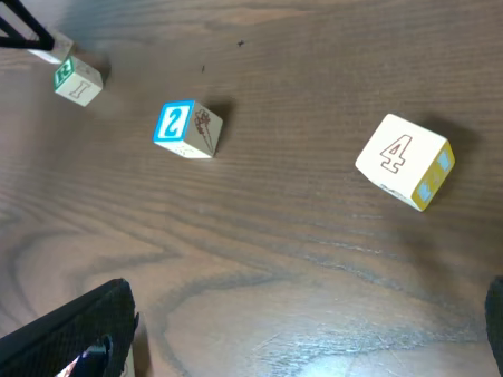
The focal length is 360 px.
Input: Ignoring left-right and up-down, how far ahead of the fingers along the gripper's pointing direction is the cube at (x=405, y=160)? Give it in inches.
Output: Still 2.9 inches.
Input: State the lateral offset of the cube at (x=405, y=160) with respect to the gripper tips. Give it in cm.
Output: About 4.3 centimetres to the right.
